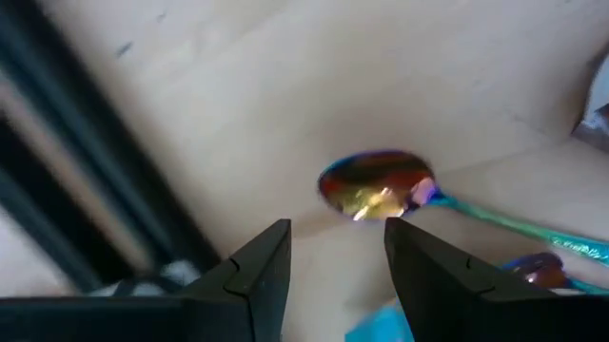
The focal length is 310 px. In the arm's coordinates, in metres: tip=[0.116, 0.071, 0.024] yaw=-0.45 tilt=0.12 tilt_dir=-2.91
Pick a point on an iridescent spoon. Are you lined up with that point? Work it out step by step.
Iridescent spoon: at (377, 184)
Going straight down, the gripper lands at: (336, 205)
Gap right in the image ≈ 0.015 m
Gap up in the image ≈ 0.010 m
Image right, in the arm's axes = (cos(yaw), sin(yaw)) = (cos(-0.45), sin(-0.45)) = (0.900, -0.435)
Image up, in the arm's axes = (-sin(yaw), cos(yaw)) = (0.435, 0.900)
Move = gap right × image right + gap up × image up = 0.015 × (0.900, -0.435) + 0.010 × (0.435, 0.900) = (0.018, 0.002) m
New position = tip + move = (0.116, 0.071) + (0.018, 0.002) = (0.134, 0.073) m
Distance to move = √(0.018² + 0.002²) = 0.018 m
Lined up (within 0.02 m)? 0.018 < 0.02, so yes
